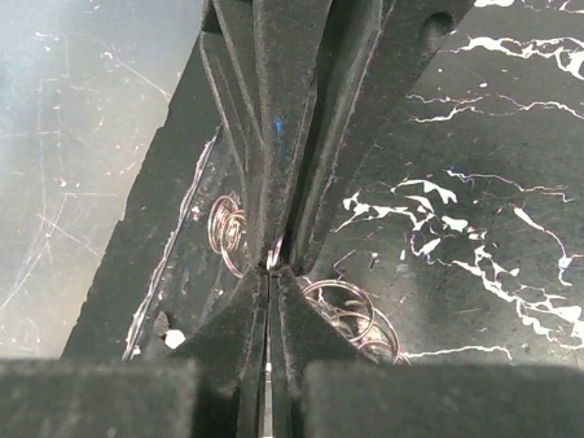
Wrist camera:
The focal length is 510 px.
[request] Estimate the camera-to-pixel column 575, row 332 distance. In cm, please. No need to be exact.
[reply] I'd say 27 cm.
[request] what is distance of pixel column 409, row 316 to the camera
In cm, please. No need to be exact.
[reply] Roughly 30 cm from the viewpoint.
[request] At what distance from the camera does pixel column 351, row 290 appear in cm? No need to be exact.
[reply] Depth: 31 cm.
